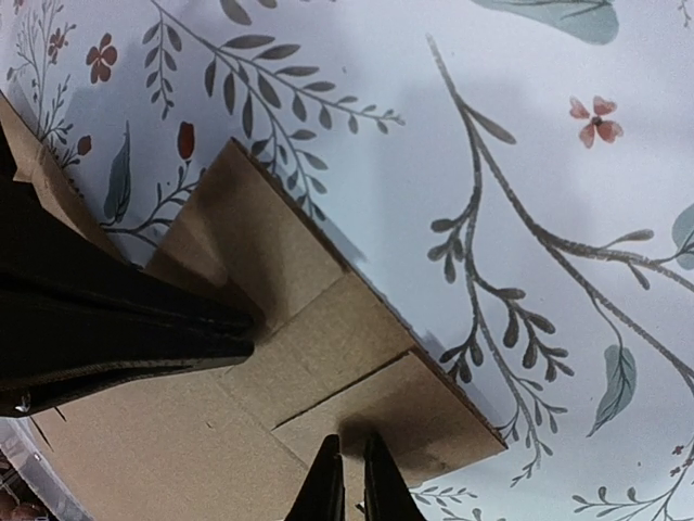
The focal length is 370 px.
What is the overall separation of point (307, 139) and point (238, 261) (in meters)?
0.034

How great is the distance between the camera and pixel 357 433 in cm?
9.4

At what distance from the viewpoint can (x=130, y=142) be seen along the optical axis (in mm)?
91

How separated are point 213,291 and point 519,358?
3.08 inches

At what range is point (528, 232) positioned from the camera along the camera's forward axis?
67 millimetres

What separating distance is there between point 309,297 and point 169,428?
92mm

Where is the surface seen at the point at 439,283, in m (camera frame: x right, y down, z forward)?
(0.019, 0.005, 0.076)

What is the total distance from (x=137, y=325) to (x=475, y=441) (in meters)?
0.084

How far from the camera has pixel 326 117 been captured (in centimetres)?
7.3

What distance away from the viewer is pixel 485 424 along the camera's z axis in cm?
8.3

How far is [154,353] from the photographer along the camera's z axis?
0.206 ft

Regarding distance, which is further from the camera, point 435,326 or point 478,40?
point 435,326

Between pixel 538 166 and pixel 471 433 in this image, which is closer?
pixel 538 166

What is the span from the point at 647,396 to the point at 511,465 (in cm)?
4.2

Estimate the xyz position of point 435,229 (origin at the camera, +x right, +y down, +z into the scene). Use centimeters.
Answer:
(1.7, -0.6, 7.3)

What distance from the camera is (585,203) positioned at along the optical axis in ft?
0.203

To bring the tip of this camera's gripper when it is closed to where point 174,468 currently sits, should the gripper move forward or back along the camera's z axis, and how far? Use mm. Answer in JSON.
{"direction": "forward", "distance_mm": 42}

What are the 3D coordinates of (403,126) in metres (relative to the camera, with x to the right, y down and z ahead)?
(0.011, -0.026, 0.069)

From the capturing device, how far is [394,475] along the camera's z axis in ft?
0.231

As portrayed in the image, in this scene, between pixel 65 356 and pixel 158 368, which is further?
pixel 158 368

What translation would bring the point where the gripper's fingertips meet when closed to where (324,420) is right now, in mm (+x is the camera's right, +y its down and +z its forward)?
(-8, -8, 2)

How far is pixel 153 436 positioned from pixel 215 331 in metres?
0.096

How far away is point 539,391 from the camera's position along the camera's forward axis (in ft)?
0.250

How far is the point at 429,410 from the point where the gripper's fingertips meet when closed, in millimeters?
25

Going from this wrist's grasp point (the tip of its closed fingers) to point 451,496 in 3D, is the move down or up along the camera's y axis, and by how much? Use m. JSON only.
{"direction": "down", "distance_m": 0.020}
